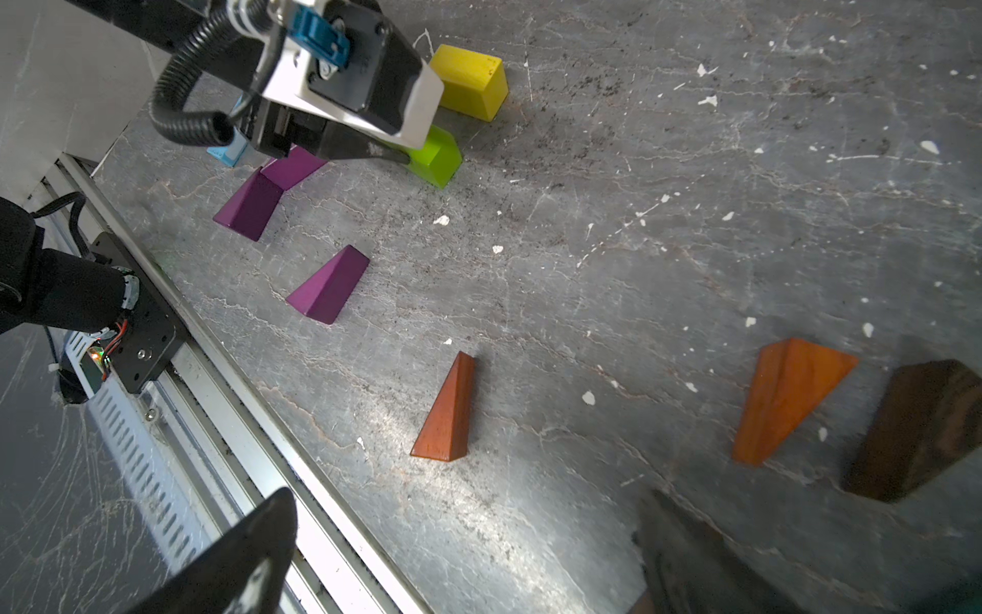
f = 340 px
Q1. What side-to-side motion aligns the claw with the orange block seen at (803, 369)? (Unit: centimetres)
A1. Around 14.9 centimetres right.

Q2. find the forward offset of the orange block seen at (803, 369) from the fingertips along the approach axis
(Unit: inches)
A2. Around 2.6 inches to go.

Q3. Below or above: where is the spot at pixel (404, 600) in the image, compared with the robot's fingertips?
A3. The spot at pixel (404, 600) appears below the robot's fingertips in the image.

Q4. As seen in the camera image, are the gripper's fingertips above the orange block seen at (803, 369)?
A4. No.

